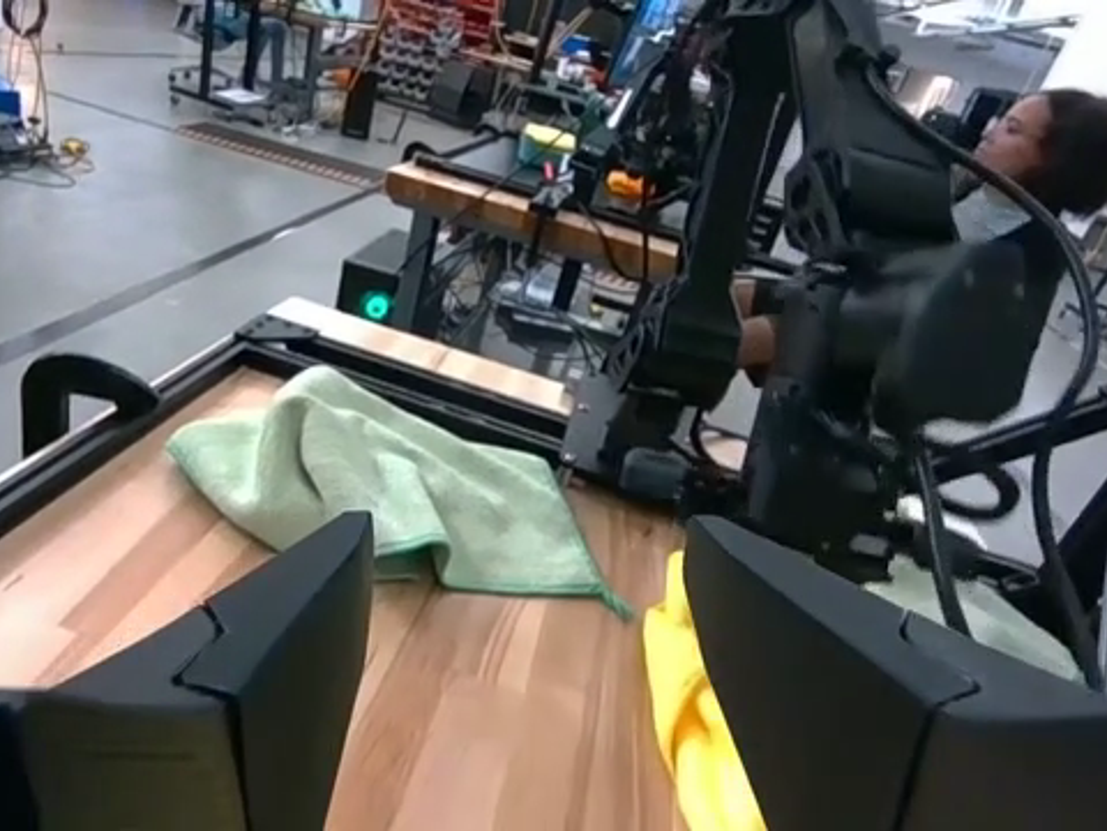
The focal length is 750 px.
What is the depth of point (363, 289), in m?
1.940
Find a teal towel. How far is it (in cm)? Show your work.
Position in the image: (303, 460)
Edge pixels: (213, 420), (609, 591)
Size in the image = √((609 - 213)² + (591 - 420)²) = 431 px
Real size ≈ 30.3 cm
Distance = focal length · real size / size in the image = 750 · 30.3 / 431 = 52.7 cm
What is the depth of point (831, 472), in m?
0.392
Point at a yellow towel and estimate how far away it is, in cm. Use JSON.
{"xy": [697, 749], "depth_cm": 39.6}
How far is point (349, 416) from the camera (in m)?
0.544
